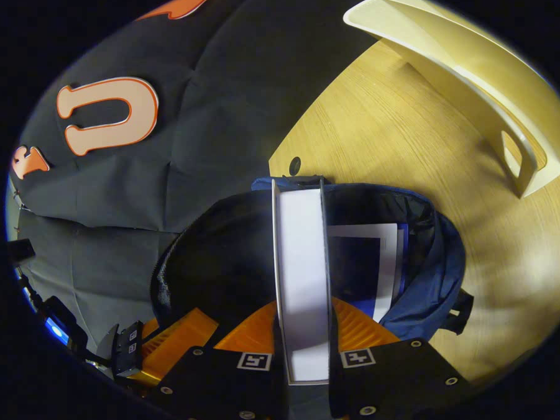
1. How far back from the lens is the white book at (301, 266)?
12.6 cm
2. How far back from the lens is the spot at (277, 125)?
51.7 cm
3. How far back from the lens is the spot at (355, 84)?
31.7 cm
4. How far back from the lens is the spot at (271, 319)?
11.3 cm
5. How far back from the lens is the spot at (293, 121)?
51.6 cm
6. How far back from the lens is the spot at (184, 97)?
34.7 cm
